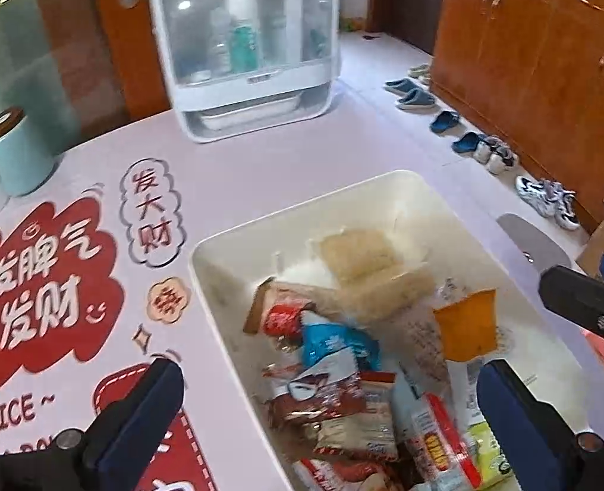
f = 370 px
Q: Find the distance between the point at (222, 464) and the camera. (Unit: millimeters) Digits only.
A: 271
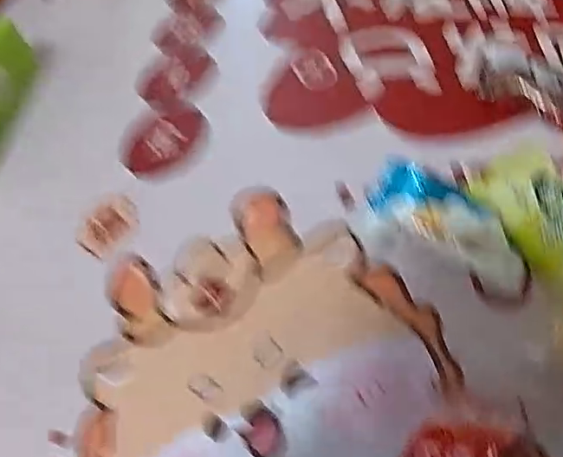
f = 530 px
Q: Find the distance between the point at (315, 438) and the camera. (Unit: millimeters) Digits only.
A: 202
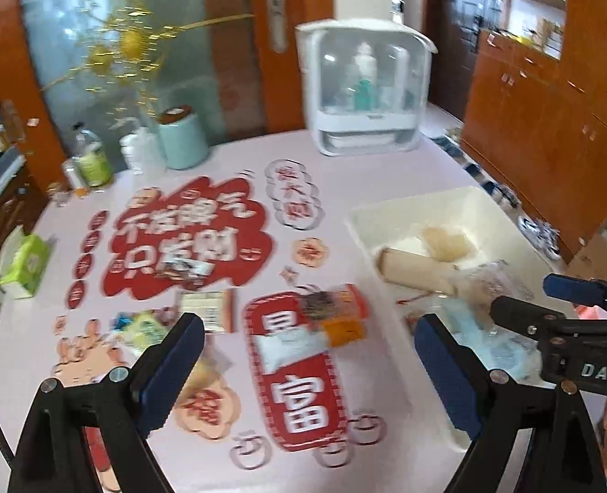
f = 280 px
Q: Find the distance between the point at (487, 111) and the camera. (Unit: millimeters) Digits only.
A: 1539
